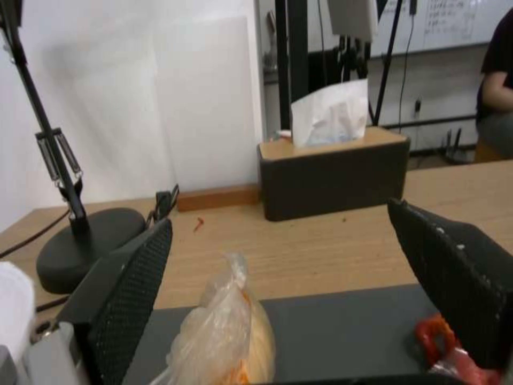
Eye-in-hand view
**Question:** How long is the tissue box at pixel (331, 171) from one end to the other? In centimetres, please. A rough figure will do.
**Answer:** 24 centimetres

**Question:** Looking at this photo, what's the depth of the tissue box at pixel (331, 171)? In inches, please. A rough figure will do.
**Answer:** 16 inches

